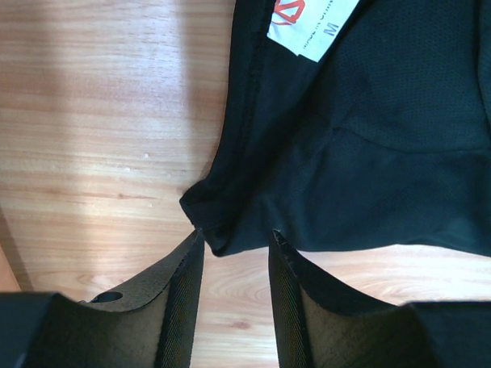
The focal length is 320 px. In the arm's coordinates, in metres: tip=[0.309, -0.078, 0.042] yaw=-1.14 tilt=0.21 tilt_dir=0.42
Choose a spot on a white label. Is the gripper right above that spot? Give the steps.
White label: pixel (305, 26)
Spot straight below the gripper: (235, 212)
Gap right in the picture ~ 0.025 m
Gap up in the picture ~ 0.088 m
Picture right, in the arm's axes = (cos(yaw), sin(yaw)) = (cos(-1.14), sin(-1.14)) = (0.418, -0.909)
Picture up, in the arm's axes = (-sin(yaw), cos(yaw)) = (0.909, 0.418)
Move = gap right * picture right + gap up * picture up = 0.025 * (0.418, -0.909) + 0.088 * (0.909, 0.418) = (0.090, 0.014) m
Target = tip + move = (0.309, -0.078) + (0.090, 0.014) = (0.399, -0.064) m
Distance to move = sqrt(0.090**2 + 0.014**2) = 0.091 m
Lined up (within 0.02 m)? 0.091 >= 0.02, so no
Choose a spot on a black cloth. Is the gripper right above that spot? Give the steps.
Black cloth: pixel (357, 149)
Spot straight below the gripper: (235, 212)
Gap right in the picture ~ 0.056 m
Gap up in the picture ~ 0.036 m
Picture right, in the arm's axes = (cos(yaw), sin(yaw)) = (cos(-1.14), sin(-1.14)) = (0.418, -0.909)
Picture up, in the arm's axes = (-sin(yaw), cos(yaw)) = (0.909, 0.418)
Move = gap right * picture right + gap up * picture up = 0.056 * (0.418, -0.909) + 0.036 * (0.909, 0.418) = (0.056, -0.036) m
Target = tip + move = (0.309, -0.078) + (0.056, -0.036) = (0.365, -0.114) m
Distance to move = sqrt(0.056**2 + (-0.036)**2) = 0.067 m
Lined up (within 0.02 m)? 0.067 >= 0.02, so no
